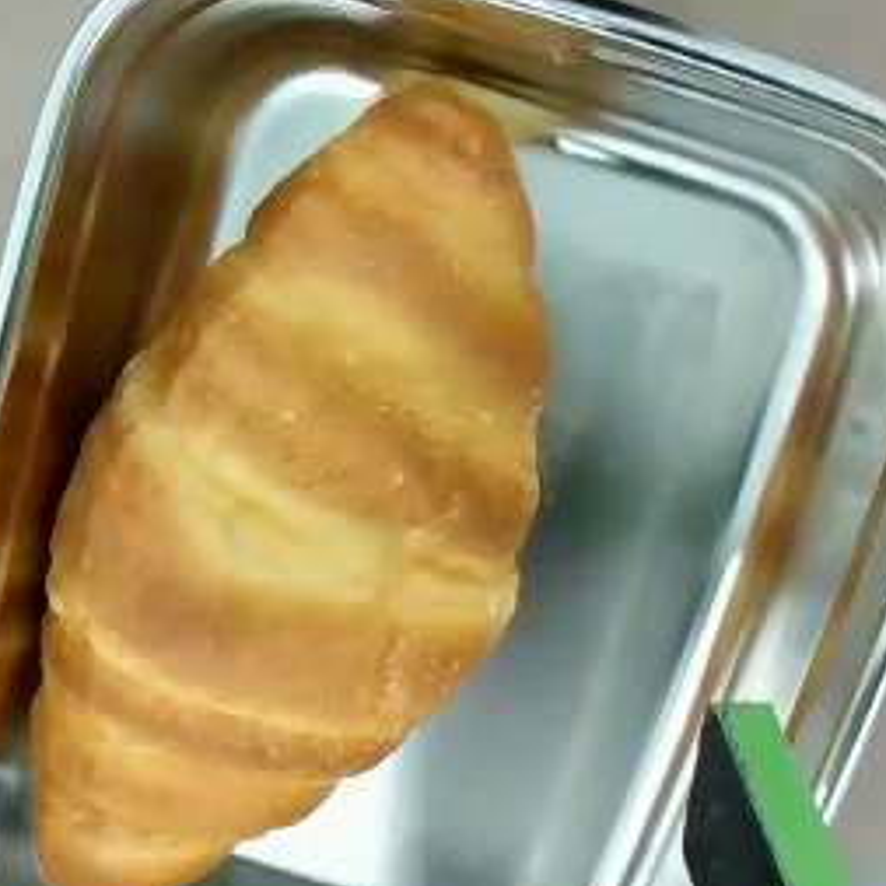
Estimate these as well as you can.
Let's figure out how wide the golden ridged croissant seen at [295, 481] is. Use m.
0.065 metres
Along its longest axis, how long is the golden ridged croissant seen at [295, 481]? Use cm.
12.1 centimetres
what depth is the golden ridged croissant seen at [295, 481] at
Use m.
0.169 metres
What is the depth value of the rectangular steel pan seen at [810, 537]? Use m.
0.185 metres
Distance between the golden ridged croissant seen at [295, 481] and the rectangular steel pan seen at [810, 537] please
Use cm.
8.0 centimetres
